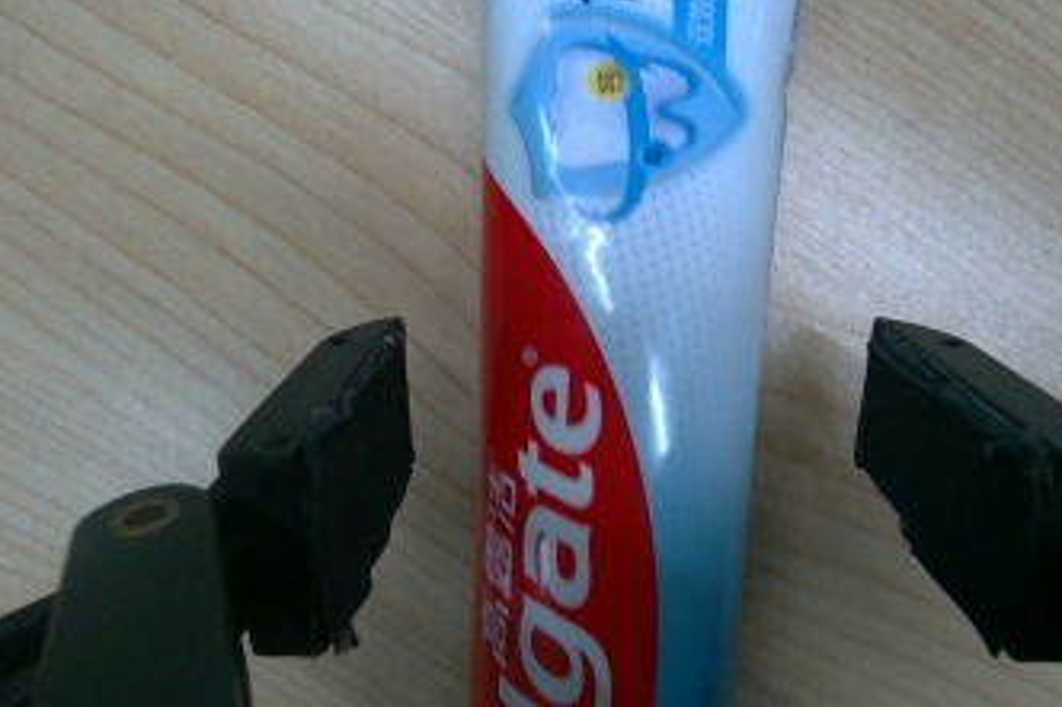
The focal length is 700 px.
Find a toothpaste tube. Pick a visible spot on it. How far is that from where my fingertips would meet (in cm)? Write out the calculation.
Where the fingertips would meet: at (629, 363), depth ≈ 11.2 cm
Toothpaste tube: at (638, 27), depth ≈ 9.4 cm
Forward = object depth − fingertip depth = 9.4 − 11.2 = -1.8 cm
Right of the fingertips ≈ 0.0 cm
Down from the fingertips ≈ -4.6 cm
Total distance = √(forward² + right² + down²) = √((-1.8)² + 0.0² + (-4.6)²) = 4.9 cm
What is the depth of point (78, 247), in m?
0.129
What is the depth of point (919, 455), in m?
0.080
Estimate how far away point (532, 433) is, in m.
0.093
